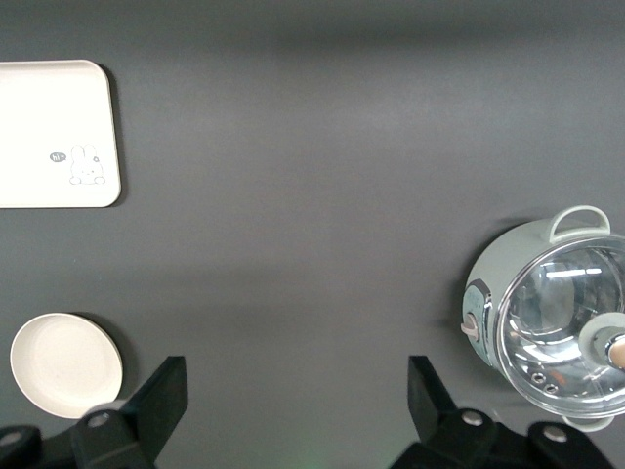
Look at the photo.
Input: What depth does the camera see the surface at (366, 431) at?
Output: 664 millimetres
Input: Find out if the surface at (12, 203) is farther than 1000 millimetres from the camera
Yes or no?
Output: no
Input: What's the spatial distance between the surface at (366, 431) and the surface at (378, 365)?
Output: 129 millimetres
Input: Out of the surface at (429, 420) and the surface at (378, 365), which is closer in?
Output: the surface at (429, 420)
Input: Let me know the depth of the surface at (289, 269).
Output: 613 millimetres
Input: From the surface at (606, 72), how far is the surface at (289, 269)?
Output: 541 millimetres
